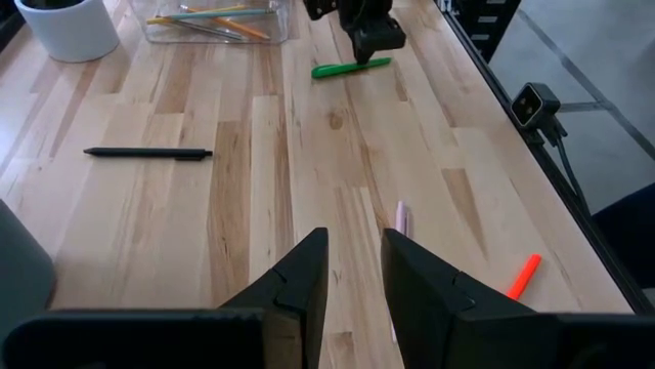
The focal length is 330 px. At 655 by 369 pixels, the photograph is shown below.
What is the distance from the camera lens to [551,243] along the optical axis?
1.156 ft

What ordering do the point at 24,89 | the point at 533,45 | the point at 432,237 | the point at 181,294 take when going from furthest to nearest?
the point at 533,45
the point at 24,89
the point at 432,237
the point at 181,294

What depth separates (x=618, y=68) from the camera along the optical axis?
212.3 cm

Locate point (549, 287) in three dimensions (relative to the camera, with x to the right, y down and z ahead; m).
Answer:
(0.216, 0.099, 0.323)

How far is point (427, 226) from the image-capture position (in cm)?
35.6

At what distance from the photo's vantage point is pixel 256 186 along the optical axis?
372mm

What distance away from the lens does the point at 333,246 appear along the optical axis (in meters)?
0.335

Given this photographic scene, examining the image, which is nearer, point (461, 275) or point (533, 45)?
point (461, 275)

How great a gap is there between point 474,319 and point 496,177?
15.40 inches

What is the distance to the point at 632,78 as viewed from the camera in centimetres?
206.7

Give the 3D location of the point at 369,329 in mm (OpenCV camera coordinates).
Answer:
(35, 125, 290)

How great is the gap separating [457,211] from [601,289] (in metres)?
0.153

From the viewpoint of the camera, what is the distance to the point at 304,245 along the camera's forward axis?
91 mm

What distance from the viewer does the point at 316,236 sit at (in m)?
0.098

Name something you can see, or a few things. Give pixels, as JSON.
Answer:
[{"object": "clear container", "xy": [210, 21]}]

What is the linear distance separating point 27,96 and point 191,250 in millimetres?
338

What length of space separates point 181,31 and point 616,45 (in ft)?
9.614

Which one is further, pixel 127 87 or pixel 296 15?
pixel 296 15
